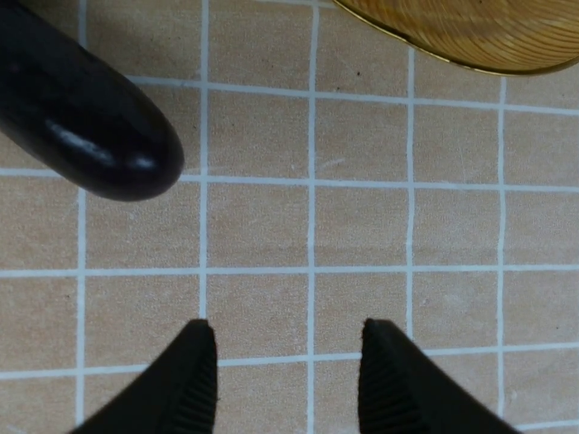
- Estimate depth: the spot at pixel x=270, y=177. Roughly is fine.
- About 24 cm.
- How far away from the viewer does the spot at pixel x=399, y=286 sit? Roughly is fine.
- About 25 cm.
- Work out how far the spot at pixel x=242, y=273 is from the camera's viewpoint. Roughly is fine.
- About 23 cm.
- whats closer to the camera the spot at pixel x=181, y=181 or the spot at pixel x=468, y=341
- The spot at pixel x=181, y=181.
